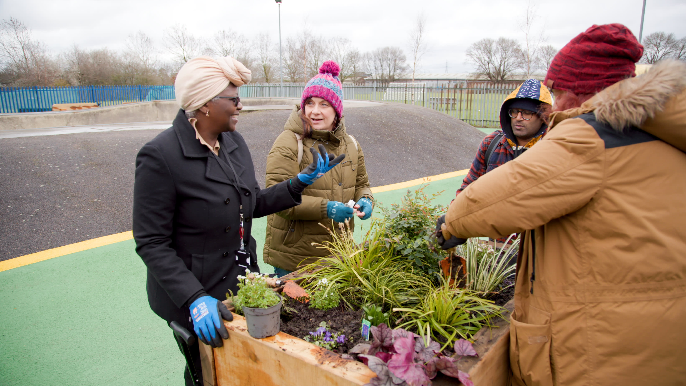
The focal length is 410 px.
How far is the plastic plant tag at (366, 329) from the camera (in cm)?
174.5
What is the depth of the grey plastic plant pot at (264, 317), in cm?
164.6
